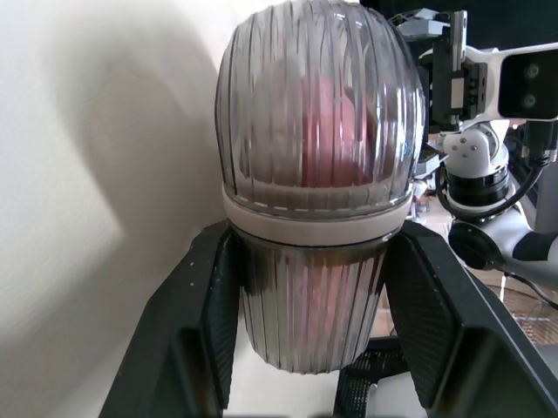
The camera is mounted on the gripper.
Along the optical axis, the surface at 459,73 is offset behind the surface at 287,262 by 5 inches.
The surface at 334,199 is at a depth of 3 inches.
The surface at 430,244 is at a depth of 3 inches.
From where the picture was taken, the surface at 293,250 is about 3 inches away.
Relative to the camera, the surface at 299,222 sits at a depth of 3 inches.
